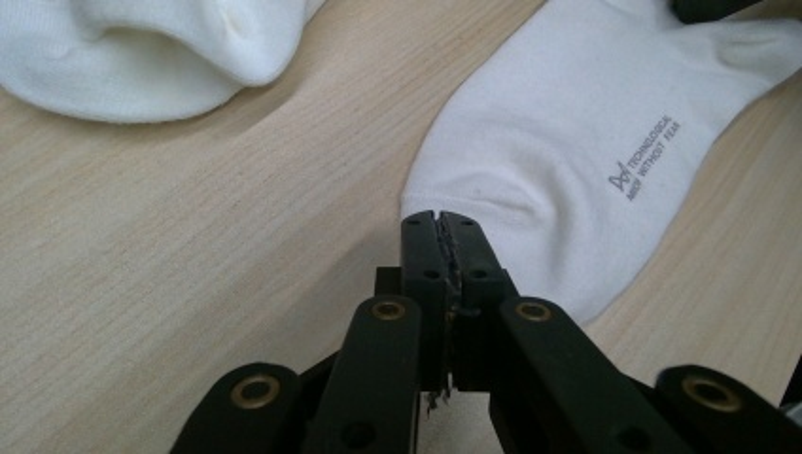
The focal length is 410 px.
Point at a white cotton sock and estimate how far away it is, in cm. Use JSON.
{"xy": [575, 131], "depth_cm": 14.1}
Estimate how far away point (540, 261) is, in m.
0.121
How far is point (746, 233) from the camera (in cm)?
14.2
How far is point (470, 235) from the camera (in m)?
0.089
